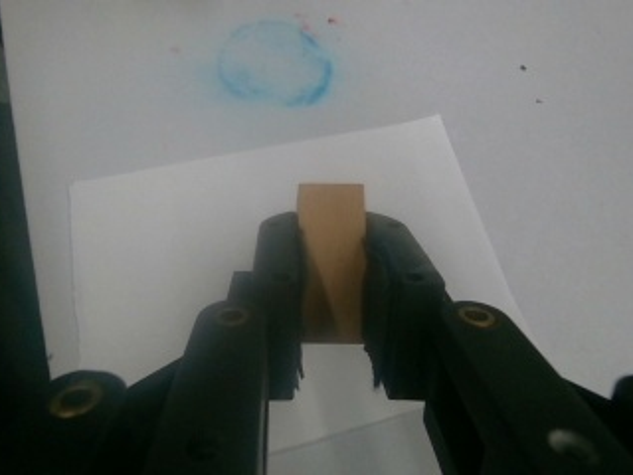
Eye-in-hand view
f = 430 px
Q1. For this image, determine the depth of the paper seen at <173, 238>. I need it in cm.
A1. about 15.2 cm

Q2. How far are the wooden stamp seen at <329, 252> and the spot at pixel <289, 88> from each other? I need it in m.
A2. about 0.104 m

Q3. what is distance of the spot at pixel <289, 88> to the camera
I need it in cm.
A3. about 18.0 cm

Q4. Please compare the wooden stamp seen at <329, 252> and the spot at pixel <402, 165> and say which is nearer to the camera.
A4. the wooden stamp seen at <329, 252>

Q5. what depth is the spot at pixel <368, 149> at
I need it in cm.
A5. about 17.5 cm

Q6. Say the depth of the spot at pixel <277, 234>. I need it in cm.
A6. about 9.8 cm

